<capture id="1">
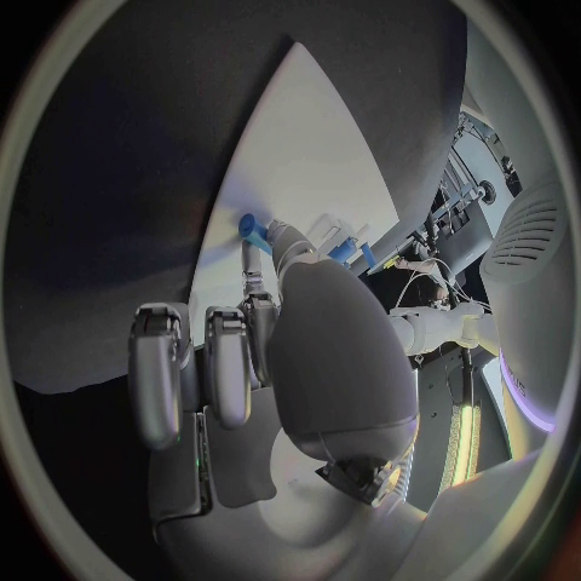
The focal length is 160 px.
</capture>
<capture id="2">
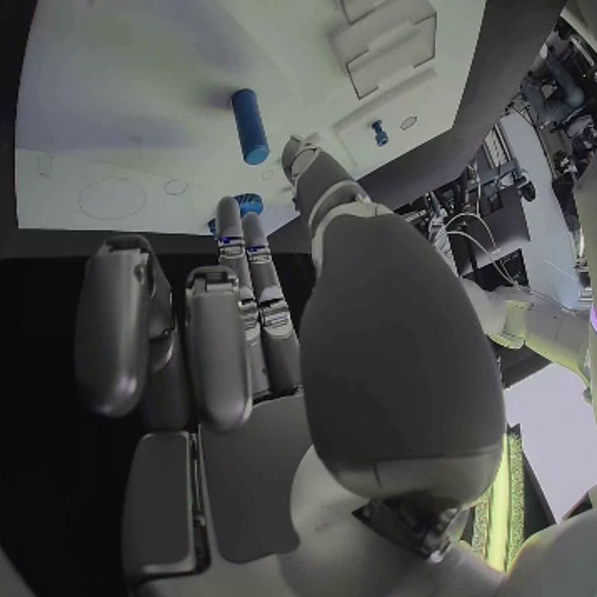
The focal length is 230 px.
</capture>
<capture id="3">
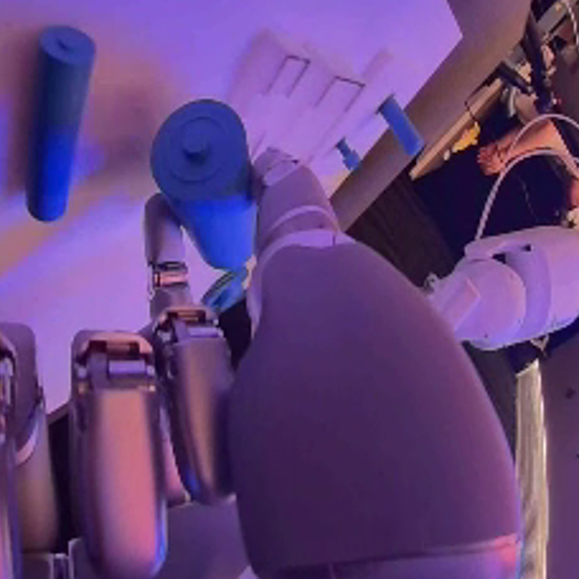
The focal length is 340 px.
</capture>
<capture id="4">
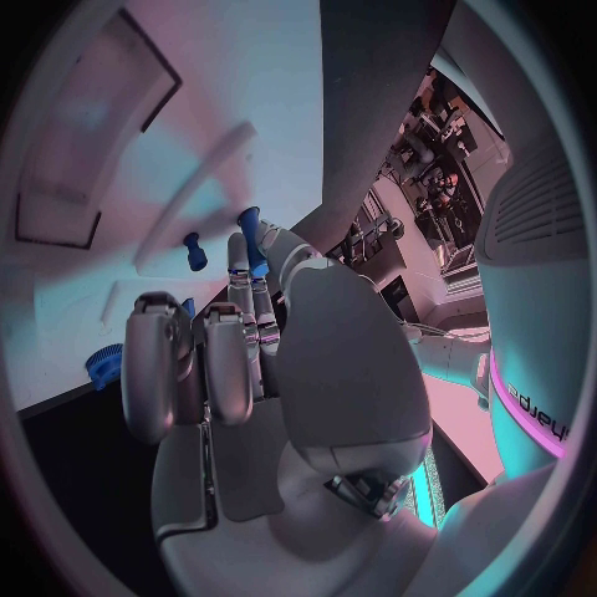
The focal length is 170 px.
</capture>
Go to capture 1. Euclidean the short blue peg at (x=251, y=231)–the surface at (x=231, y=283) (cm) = 8.3
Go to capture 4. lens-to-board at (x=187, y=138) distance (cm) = 5.4
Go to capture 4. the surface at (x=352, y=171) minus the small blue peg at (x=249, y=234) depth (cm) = 6.8
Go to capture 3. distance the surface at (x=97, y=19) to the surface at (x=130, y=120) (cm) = 3.9
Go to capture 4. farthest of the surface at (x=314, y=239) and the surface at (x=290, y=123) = surface at (x=314, y=239)
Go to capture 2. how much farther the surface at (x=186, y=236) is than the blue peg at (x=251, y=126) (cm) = 20.2
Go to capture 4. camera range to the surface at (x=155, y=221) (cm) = 7.6
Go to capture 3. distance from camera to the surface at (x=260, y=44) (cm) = 12.4
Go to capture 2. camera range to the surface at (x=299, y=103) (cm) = 14.9
